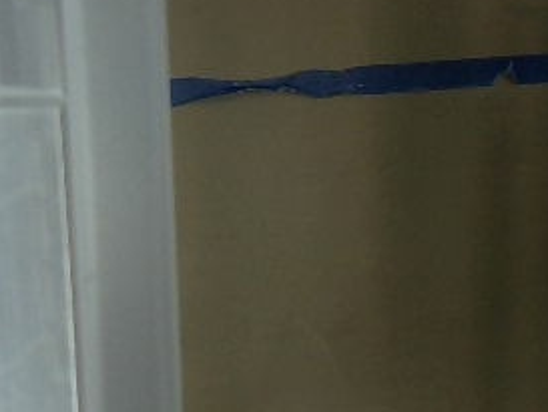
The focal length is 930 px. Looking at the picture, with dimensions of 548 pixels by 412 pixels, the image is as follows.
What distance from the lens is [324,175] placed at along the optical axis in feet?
1.070

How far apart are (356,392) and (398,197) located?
0.250ft

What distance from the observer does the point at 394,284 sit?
33.6 cm

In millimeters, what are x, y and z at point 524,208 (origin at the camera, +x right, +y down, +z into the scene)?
(89, 1, 326)

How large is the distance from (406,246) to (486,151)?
0.145ft

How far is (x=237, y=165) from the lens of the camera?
0.326m

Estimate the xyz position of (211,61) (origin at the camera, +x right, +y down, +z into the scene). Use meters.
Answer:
(-0.021, -0.049, 0.316)

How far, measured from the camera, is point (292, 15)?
31.1cm

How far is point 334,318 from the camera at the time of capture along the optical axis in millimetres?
340

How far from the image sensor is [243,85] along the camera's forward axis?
0.318 m

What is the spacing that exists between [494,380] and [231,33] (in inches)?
6.28

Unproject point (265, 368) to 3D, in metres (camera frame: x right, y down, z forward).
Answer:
(-0.003, 0.060, 0.346)

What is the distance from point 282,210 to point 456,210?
2.44 inches

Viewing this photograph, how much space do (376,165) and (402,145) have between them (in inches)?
0.45

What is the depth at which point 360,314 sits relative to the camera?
0.340 metres

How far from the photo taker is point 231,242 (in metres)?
0.334

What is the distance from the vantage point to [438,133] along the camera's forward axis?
321mm
